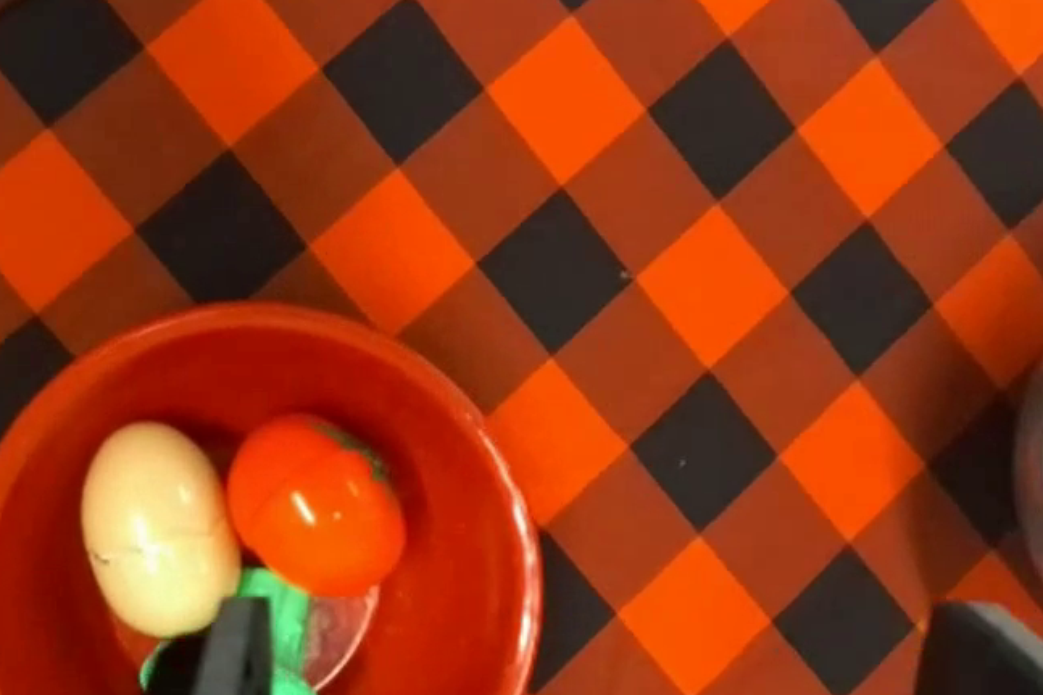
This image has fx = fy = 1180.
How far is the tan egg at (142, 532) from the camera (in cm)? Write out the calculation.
True size ≈ 4.2 cm
Opposite edges: (84, 549), (224, 510)
Size in pixels = √((224 - 84)² + (549 - 510)²) = 145 px
Depth = focal length × true size / size in pixels = 1180 × 4.2 / 145 = 34.2 cm
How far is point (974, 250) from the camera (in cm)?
42.6
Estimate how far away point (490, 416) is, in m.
0.400
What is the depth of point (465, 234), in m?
0.398
